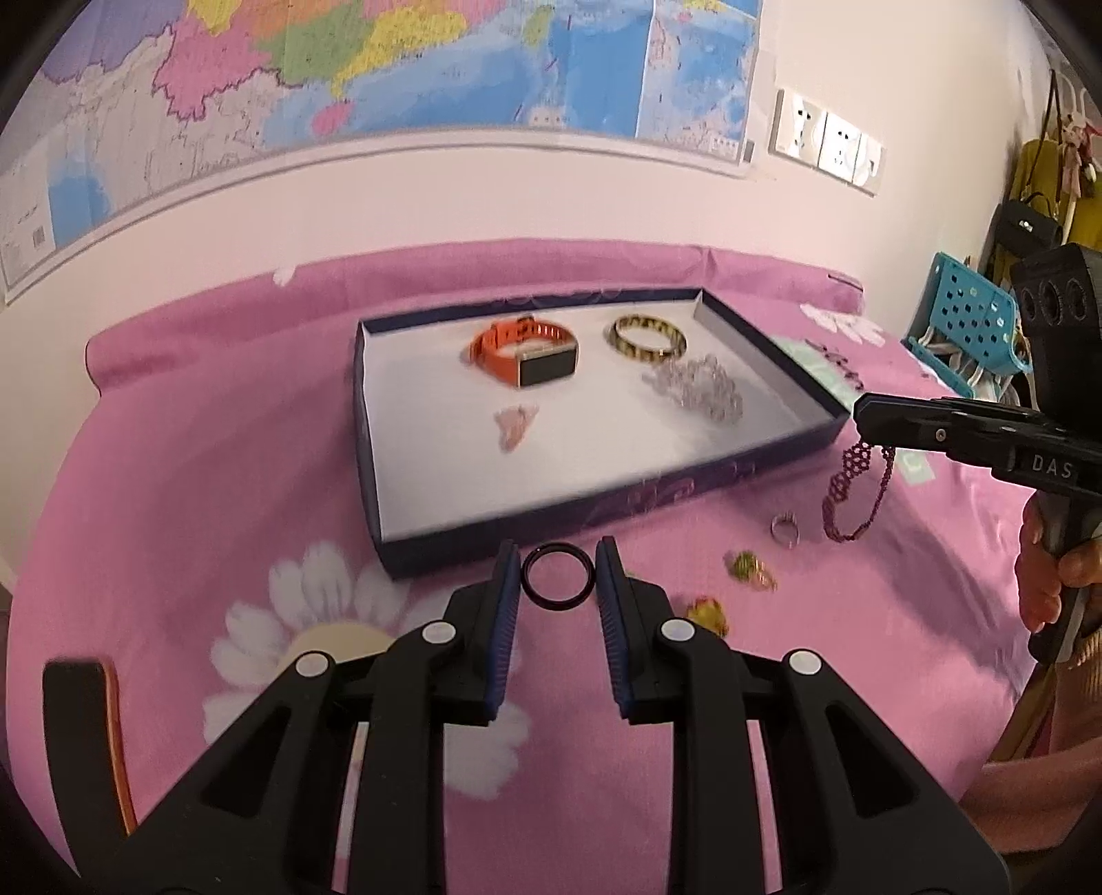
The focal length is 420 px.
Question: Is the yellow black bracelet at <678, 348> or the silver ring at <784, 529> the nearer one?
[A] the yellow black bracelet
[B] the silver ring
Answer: B

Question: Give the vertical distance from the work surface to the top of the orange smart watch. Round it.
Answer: 2 cm

